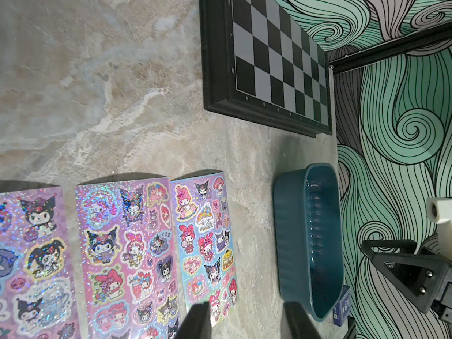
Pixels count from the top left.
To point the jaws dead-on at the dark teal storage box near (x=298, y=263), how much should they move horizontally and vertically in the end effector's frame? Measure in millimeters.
right by 79 mm; down by 195 mm
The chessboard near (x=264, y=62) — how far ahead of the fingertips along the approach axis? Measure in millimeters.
326 mm
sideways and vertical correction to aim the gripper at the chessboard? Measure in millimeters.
right by 26 mm; up by 60 mm
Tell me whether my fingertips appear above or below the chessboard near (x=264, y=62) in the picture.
below
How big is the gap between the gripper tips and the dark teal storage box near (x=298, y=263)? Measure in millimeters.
298 mm
